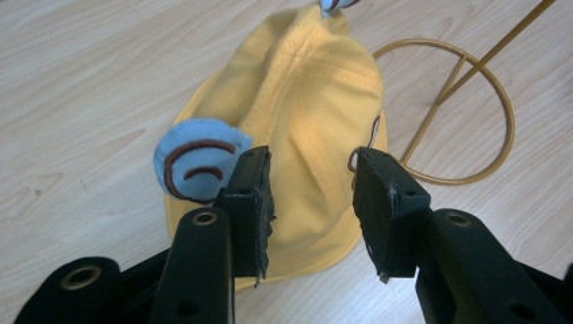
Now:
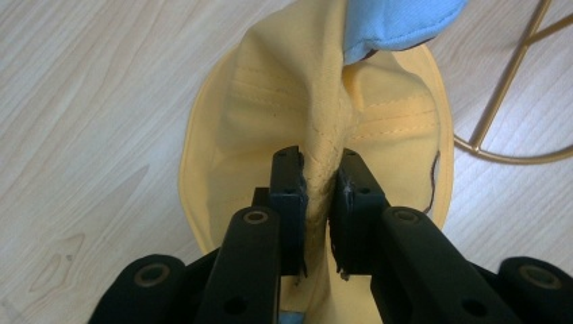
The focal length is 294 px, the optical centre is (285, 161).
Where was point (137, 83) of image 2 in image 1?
[157, 70]
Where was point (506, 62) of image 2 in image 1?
[424, 114]
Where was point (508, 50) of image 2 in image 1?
[426, 107]
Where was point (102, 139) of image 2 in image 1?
[112, 102]
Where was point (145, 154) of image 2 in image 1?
[145, 120]
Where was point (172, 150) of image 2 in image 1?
[169, 122]
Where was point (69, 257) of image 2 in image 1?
[38, 192]
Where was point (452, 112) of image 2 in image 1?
[387, 138]
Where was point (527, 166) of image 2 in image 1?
[439, 186]
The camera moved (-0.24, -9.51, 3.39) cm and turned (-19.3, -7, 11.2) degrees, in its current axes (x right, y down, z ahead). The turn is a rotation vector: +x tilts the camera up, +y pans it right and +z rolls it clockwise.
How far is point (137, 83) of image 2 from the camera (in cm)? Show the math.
In image 1: (157, 70)
Lens distortion: small
Corrected for the turn = (157, 70) rotated by (19.3, 7, -11.2) degrees = (154, -18)
Shift in y = -18 - 83 = -101 px
Pixels from centre = -18 - 161 = -179 px
Depth = (focal length * move down - pixels from centre * move ahead) / shift = (294 * (-9.51) - (-179) * 3.39) / (-101) = (-2795.94 - (-606.81)) / (-101) = -2189.13 / (-101) = 21.7 cm
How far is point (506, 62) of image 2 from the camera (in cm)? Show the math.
In image 1: (424, 114)
Lens distortion: small
Corrected for the turn = (424, 114) rotated by (19.3, 7, -11.2) degrees = (470, -44)
Shift in y = -44 - 62 = -106 px
Pixels from centre = -44 - 161 = -205 px
Depth = (focal length * move down - pixels from centre * move ahead) / shift = (294 * (-9.51) - (-205) * 3.39) / (-106) = (-2795.94 - (-694.95)) / (-106) = -2100.99 / (-106) = 19.8 cm
